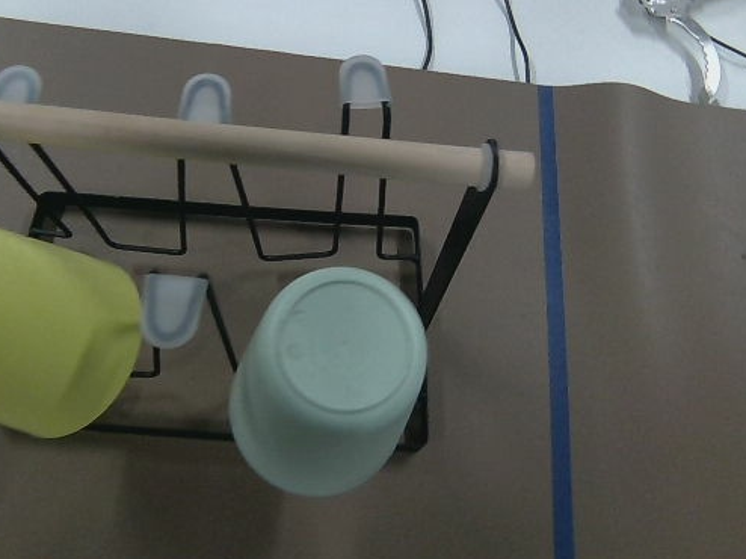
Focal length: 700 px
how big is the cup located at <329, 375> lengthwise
Around 8.6 centimetres.
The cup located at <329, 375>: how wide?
Around 5.8 centimetres.
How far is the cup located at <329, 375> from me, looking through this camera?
Around 22.2 centimetres.
